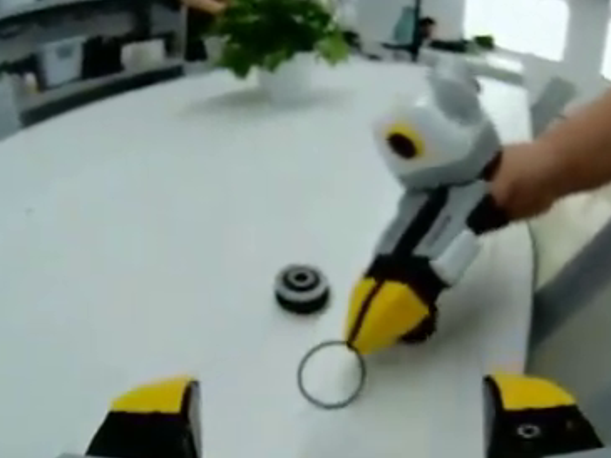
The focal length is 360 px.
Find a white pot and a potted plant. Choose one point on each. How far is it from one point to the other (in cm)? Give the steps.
White pot: at (285, 86), depth ~ 81.4 cm
Potted plant: at (282, 35), depth ~ 72.0 cm
Offset in the image plane ~ 9.1 cm
Depth offset = 81.4 - 72.0 = 9.4 cm
Distance = sqrt(offset in the image plane**2 + depth offset**2) = sqrt(9.1**2 + 9.4**2) = 13.1 cm
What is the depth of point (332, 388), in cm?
21.3
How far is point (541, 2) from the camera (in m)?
3.569
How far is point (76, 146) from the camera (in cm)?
58.2
